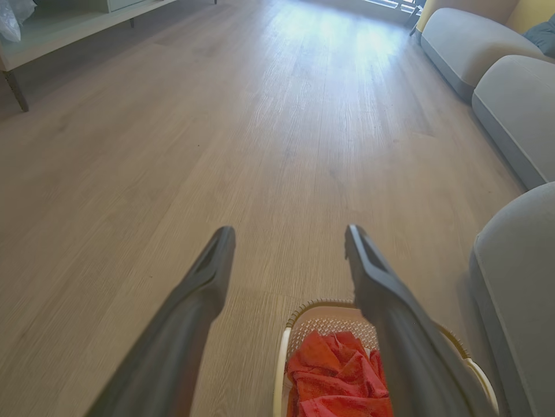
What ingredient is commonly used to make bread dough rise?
Yeast
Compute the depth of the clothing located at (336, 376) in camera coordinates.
0.41m.
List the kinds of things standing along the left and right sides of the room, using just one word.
Furniture
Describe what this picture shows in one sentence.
An open gripper is held above a basket with red cloth in it, on a wood-look floor with a grey sofa on the right and a low cabinet at the upper left.
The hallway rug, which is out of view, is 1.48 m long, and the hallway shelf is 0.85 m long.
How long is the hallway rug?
1.48 m
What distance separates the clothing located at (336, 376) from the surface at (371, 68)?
1.78m.
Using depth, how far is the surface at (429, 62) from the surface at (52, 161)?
2.35m.
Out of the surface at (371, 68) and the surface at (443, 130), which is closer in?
The surface at (443, 130).
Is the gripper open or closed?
It is open
